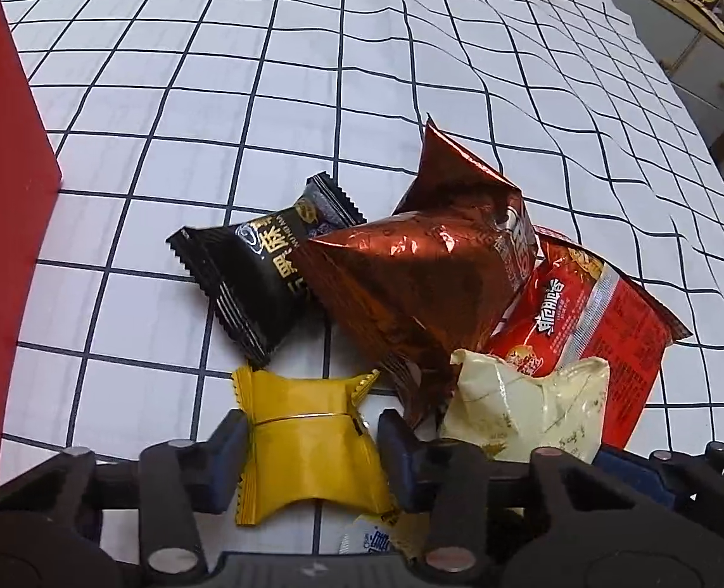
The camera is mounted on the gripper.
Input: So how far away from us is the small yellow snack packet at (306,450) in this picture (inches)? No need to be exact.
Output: roughly 6 inches
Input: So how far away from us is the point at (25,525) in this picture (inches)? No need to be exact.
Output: roughly 2 inches
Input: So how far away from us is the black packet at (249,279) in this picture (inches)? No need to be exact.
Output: roughly 6 inches
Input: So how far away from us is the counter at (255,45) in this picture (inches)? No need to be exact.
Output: roughly 10 inches
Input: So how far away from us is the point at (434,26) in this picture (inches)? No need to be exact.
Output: roughly 12 inches
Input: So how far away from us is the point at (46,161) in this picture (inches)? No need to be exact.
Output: roughly 6 inches
